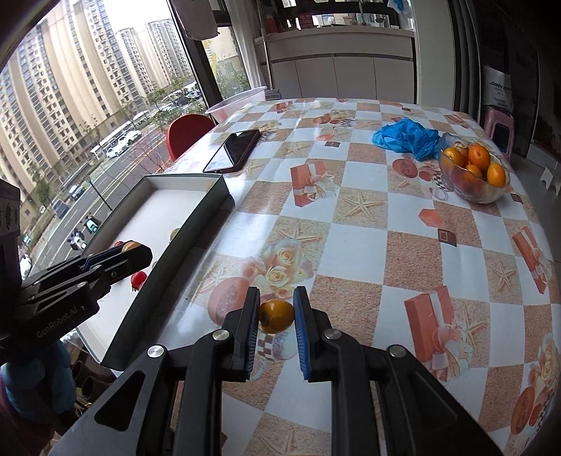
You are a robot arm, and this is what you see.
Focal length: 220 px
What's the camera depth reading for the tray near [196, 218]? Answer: 255 mm
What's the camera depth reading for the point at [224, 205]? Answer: 299 mm
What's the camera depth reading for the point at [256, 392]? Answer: 141 mm
